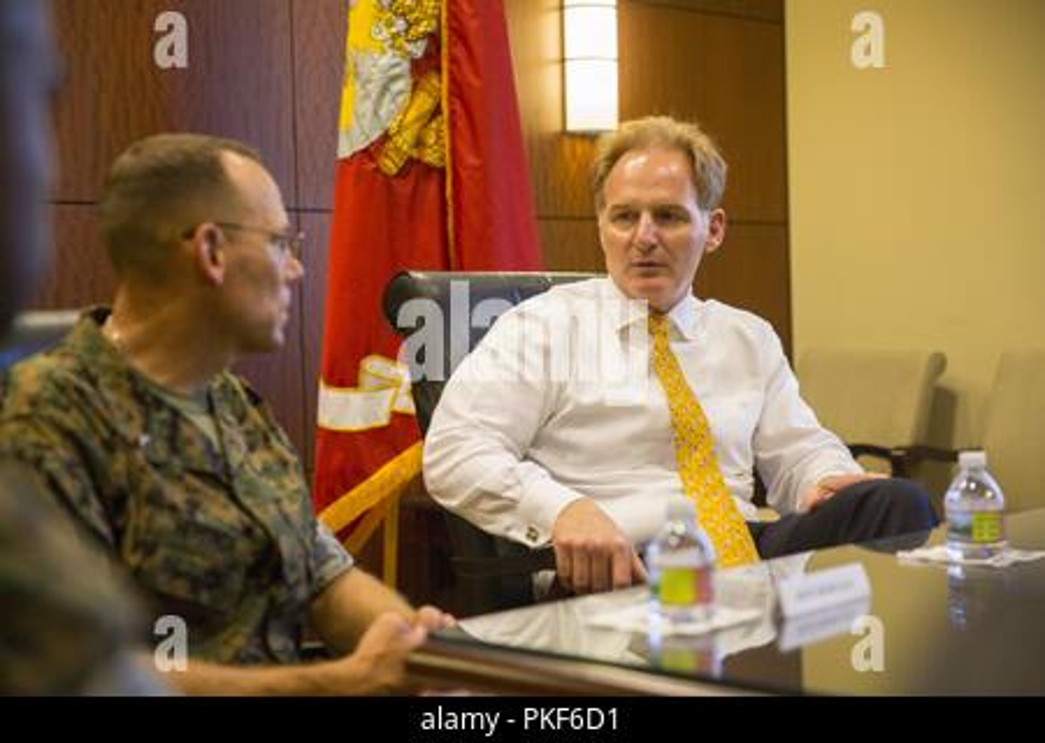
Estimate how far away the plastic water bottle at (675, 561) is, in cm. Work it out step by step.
Edges: (672, 500), (690, 623)
Actual size ≈ 14.5 cm
Apparent size = √((690 − 672)² + (623 − 500)²) = 124 px
Focal length ≈ 1430 px
Depth = focal length × actual size / apparent size = 1430 × 14.5 / 124 = 167.2 cm
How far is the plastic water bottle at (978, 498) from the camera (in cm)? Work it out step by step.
Edges: (974, 450), (974, 559)
Actual size ≈ 16.7 cm
Apparent size = 559 − 450 = 109 px
Depth = focal length × actual size / apparent size = 1430 × 16.7 / 109 = 219.1 cm
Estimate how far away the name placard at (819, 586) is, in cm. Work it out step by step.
Edges: (779, 595), (870, 583)
Actual size ≈ 11.0 cm
Apparent size = √((870 − 779)² + (595 − 583)²) = 92 px
Depth = focal length × actual size / apparent size = 1430 × 11.0 / 92 = 171.0 cm
